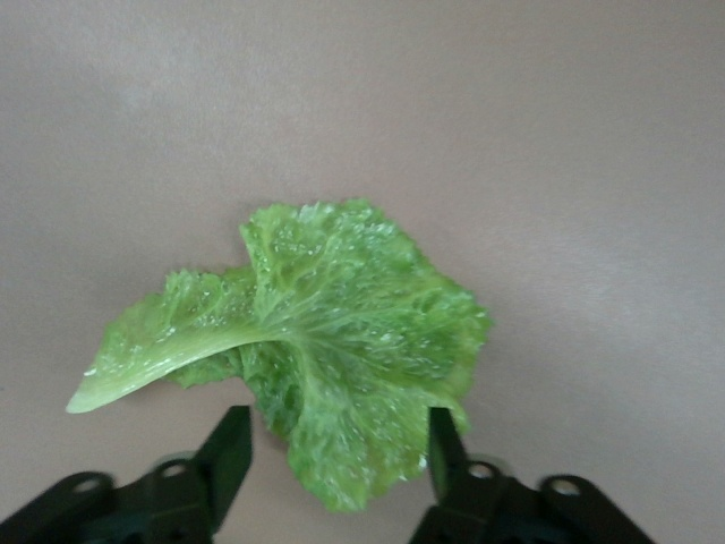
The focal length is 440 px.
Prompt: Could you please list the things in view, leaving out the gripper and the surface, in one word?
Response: Lettuce

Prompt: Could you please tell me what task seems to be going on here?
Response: Picking up a lettuce leaf

Prompt: What is the forward (approach-axis) distance from the jaw tips to the lettuce @ x=340, y=336 (centimetres)? Answer in JSON.
Response: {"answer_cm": 2.6}

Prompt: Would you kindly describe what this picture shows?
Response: A green lettuce leaf lies on a plain greyish-brown surface, with the two black jaws of a gripper reaching in from the bottom edge.

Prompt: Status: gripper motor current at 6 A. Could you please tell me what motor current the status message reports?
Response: The reported gripper motor current is 6 A.

Prompt: Measure how far the lettuce @ x=340, y=336 sits above or below the gripper's centerline in the wrist view. (in centimetres) Answer in JSON. Count down as positive.
Response: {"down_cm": -3.5}

